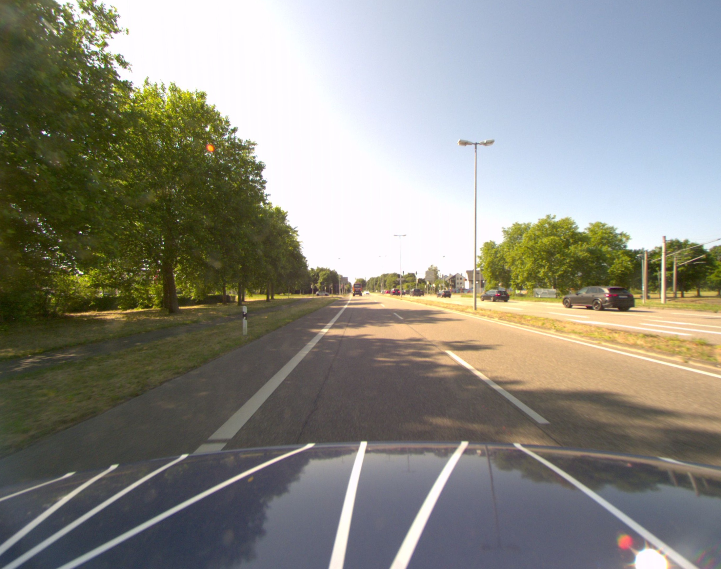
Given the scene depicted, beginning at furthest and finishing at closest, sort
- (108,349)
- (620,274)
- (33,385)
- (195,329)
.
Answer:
1. (620,274)
2. (195,329)
3. (108,349)
4. (33,385)

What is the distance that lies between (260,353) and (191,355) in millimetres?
1766

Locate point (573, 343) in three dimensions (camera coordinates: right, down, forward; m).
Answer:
(5.89, 1.63, 8.13)

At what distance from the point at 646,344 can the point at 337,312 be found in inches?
661

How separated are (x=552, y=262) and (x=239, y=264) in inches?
2220

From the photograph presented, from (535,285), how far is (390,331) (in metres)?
49.8

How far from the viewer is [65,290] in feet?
75.5

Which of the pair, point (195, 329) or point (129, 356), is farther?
point (195, 329)

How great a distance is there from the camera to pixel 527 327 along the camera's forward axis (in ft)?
36.3

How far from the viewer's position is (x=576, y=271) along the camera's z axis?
48347mm

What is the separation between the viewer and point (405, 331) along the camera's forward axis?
11.5 meters

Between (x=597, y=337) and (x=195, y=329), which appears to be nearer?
(x=597, y=337)

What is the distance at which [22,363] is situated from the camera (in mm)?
8196

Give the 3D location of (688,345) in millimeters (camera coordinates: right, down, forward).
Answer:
(8491, 1592, 7559)

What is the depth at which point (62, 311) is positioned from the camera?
23.6 metres

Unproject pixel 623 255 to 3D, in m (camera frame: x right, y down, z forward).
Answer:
(47.93, -5.30, 53.88)

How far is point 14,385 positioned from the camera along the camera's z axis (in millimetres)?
5825

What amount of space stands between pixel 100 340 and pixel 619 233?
7533 cm

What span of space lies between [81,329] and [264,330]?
1166cm

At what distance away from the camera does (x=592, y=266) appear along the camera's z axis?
154ft

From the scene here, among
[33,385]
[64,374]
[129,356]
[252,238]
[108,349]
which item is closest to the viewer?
[33,385]

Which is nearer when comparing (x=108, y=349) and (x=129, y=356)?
(x=129, y=356)

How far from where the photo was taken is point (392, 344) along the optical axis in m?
8.94
